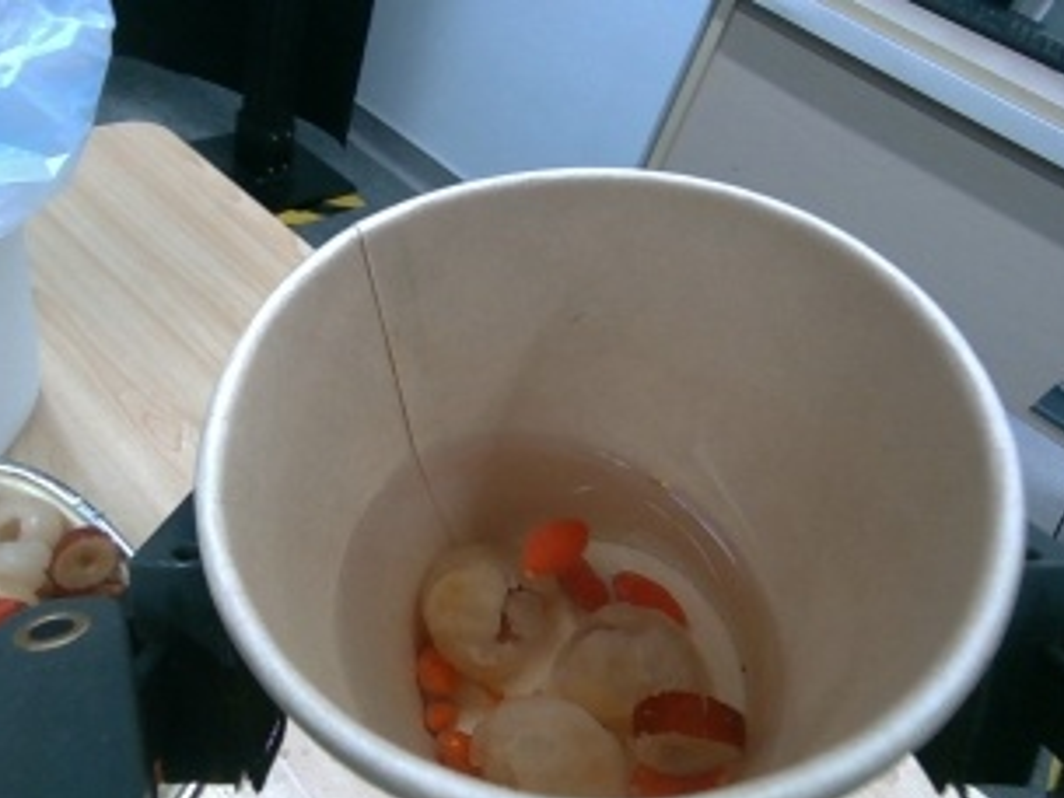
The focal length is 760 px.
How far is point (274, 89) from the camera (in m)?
1.520
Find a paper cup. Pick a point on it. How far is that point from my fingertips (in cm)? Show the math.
Where the fingertips would meet: pixel (562, 464), depth ~ 11.2 cm
Paper cup: pixel (614, 348), depth ~ 11.5 cm
Ahead = object depth - fingertip depth = 11.5 - 11.2 = 0.3 cm
Right of the fingertips ~ 0.8 cm
Down from the fingertips ~ -1.7 cm
Straight-line distance = sqrt(ahead**2 + right**2 + down**2) = sqrt(0.3**2 + 0.8**2 + (-1.7)**2) = 1.9 cm
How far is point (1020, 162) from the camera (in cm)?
107.5
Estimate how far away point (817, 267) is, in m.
0.088
